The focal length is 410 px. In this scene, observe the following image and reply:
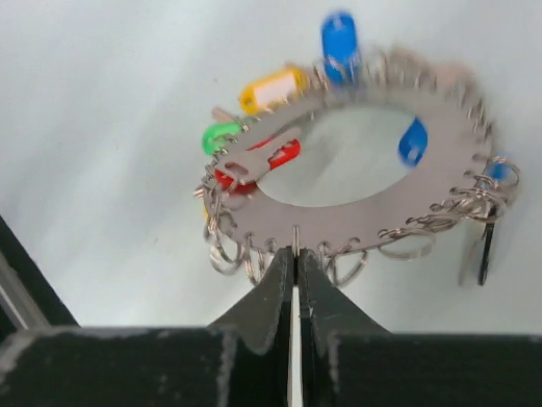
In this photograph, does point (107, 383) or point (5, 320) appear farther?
point (5, 320)

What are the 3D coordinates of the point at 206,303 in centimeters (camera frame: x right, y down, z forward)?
(-4.4, 6.9, 28.4)

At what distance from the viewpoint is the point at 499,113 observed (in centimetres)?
22.5

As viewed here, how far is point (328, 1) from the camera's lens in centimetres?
27.9

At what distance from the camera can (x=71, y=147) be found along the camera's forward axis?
0.361 metres

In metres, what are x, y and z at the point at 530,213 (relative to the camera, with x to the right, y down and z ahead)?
(0.142, 0.006, 0.211)

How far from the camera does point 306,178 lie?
26.7 cm

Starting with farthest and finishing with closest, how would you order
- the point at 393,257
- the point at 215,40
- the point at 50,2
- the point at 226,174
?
the point at 50,2 → the point at 215,40 → the point at 393,257 → the point at 226,174

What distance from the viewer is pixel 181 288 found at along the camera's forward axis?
0.963ft

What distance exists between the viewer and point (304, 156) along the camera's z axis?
27.0 cm

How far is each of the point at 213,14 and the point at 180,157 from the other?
11.4 cm

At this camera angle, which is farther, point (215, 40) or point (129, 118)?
point (129, 118)

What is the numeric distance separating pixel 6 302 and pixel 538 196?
1.340ft

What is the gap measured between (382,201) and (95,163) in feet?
0.833

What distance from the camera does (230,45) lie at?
12.07 inches

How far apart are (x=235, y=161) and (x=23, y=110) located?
0.283m

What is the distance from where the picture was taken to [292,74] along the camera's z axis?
0.899 ft

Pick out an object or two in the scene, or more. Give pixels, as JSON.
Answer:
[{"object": "keyring", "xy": [453, 182]}]
